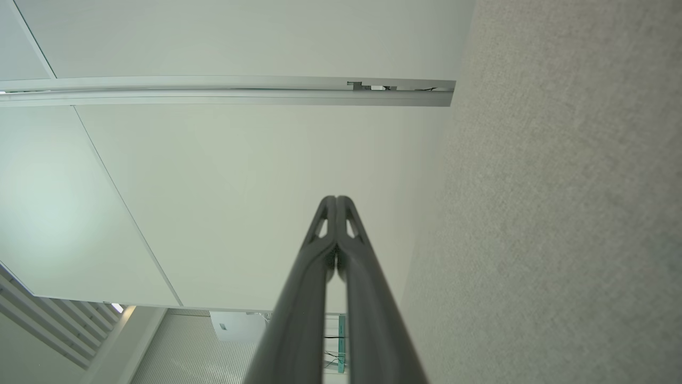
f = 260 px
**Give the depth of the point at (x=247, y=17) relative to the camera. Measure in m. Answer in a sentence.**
The z-distance from the camera to the point at (x=247, y=17) is 0.544 meters.

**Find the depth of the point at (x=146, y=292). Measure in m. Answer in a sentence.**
The point at (x=146, y=292) is at a depth of 1.173 meters.

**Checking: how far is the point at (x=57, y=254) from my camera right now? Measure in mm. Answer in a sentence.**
From where the picture was taken, the point at (x=57, y=254) is about 1045 millimeters away.

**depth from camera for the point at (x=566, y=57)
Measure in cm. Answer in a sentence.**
Relative to the camera, the point at (x=566, y=57) sits at a depth of 15.3 centimeters.

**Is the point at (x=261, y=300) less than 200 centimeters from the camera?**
Yep

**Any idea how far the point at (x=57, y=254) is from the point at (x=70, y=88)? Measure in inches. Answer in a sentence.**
The direct distance between the point at (x=57, y=254) and the point at (x=70, y=88) works out to 32.8 inches.

